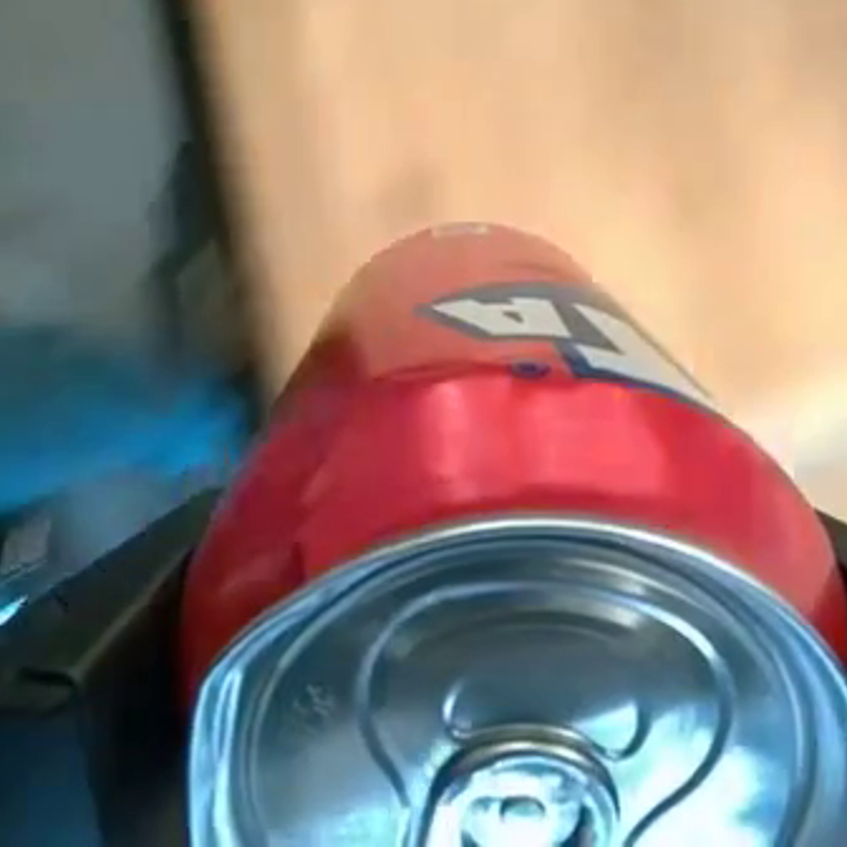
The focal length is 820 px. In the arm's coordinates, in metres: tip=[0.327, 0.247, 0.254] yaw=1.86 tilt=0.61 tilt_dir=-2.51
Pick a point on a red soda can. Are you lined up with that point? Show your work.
Red soda can: at (520, 480)
Spot straight below the gripper: (509, 533)
Gap right in the image ≈ 0.006 m
Gap up in the image ≈ 0.002 m
Image right, in the arm's axes = (cos(yaw), sin(yaw)) = (cos(1.86), sin(1.86)) = (-0.285, 0.958)
Image up, in the arm's axes = (-sin(yaw), cos(yaw)) = (-0.958, -0.285)
Move = gap right × image right + gap up × image up = 0.006 × (-0.285, 0.958) + 0.002 × (-0.958, -0.285) = (-0.004, 0.005) m
New position = tip + move = (0.327, 0.247) + (-0.004, 0.005) = (0.323, 0.252) m
Distance to move = √((-0.004)² + 0.005²) = 0.006 m
Lined up (within 0.02 m)? 0.006 < 0.02, so yes
